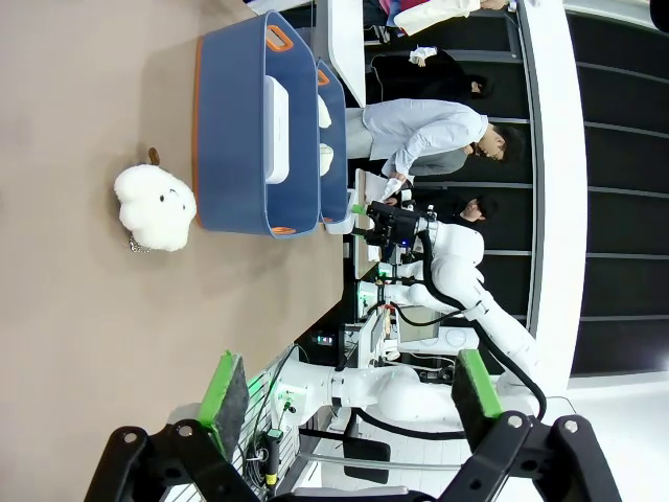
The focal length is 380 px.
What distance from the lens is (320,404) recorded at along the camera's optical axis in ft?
3.41

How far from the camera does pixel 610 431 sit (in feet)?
10.20

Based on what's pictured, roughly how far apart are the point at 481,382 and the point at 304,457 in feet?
4.12

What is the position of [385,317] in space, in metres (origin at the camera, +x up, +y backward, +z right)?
(-0.349, -2.791, 0.323)

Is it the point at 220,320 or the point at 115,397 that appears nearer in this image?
the point at 115,397

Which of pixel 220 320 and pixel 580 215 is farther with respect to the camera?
pixel 580 215

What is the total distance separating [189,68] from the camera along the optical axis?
38.0 centimetres

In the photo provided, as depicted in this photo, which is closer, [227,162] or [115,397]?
[115,397]

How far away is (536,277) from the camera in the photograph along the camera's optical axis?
4.26m

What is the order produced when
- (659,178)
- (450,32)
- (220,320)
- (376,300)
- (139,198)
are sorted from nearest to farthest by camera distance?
(139,198)
(220,320)
(376,300)
(659,178)
(450,32)

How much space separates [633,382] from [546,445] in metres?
5.49

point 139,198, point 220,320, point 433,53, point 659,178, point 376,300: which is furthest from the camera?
point 659,178

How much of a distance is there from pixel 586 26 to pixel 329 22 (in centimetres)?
477.0

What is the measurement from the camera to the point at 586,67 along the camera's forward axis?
3.59m

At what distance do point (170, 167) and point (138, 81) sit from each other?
0.337 ft

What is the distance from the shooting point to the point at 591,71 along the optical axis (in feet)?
11.76

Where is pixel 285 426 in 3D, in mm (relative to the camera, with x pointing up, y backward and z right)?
(-440, -1000, -159)

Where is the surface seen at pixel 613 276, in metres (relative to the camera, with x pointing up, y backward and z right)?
(-0.074, -3.870, 3.384)

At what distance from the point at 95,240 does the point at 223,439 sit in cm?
25.1

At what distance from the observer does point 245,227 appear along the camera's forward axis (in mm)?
411

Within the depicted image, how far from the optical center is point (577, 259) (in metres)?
3.97

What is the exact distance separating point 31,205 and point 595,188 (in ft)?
16.37

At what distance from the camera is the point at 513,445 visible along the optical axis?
89mm
